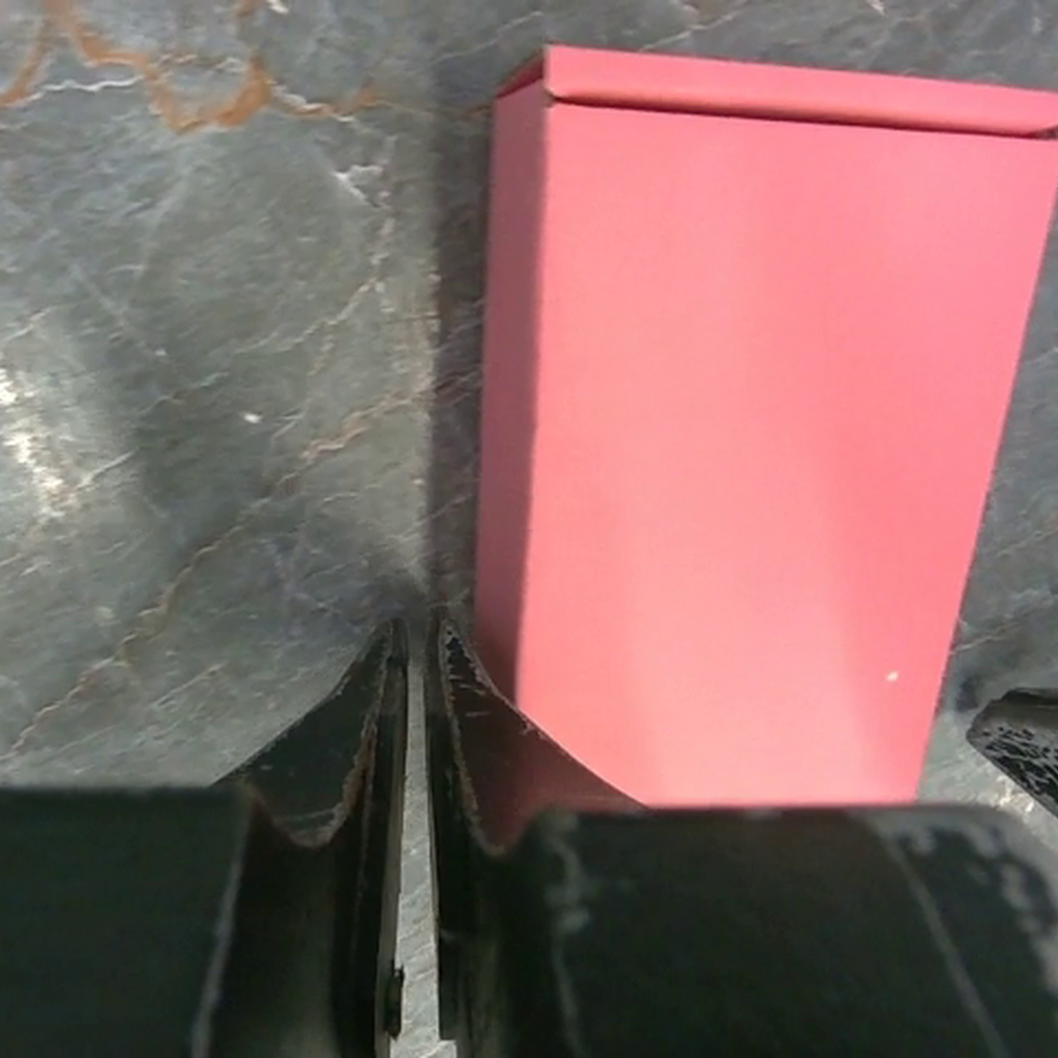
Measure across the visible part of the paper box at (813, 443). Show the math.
Physical size ≈ 8.3 cm
Edges: (483, 414), (992, 459)
Size in the image = √((992 - 483)² + (459 - 414)²) = 511 px
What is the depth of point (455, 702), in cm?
10.8
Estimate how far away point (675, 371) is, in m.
0.12
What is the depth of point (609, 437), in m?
0.12
